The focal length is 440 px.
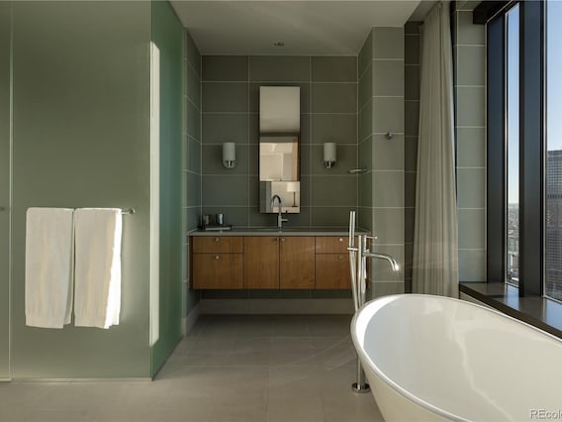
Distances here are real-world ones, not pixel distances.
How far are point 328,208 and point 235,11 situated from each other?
200cm

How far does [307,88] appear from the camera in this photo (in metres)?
4.40

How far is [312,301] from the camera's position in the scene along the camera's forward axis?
4413 millimetres

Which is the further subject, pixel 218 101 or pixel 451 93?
pixel 218 101

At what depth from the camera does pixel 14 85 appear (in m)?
2.73

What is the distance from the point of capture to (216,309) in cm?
439

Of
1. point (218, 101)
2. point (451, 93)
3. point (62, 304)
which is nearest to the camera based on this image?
point (62, 304)

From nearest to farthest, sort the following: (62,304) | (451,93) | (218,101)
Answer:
(62,304) → (451,93) → (218,101)

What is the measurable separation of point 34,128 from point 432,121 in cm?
287

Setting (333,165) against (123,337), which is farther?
(333,165)

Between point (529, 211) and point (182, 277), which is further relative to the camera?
point (182, 277)

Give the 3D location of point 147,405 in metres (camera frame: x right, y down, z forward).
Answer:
(-0.73, 1.06, 2.42)

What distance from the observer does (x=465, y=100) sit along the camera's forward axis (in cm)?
356

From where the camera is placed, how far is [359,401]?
2.49 metres

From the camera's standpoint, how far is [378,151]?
3744 mm

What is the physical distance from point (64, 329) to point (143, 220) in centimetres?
83

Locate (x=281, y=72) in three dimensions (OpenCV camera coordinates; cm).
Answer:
(0, -137, 440)

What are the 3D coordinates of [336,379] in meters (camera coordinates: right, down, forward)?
(0.35, 1.06, 2.79)

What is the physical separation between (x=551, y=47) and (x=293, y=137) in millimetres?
2216

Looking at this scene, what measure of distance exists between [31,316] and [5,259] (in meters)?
0.40

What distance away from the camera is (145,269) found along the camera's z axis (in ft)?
9.05

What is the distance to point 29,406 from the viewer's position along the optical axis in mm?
2414

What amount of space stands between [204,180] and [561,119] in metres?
2.99
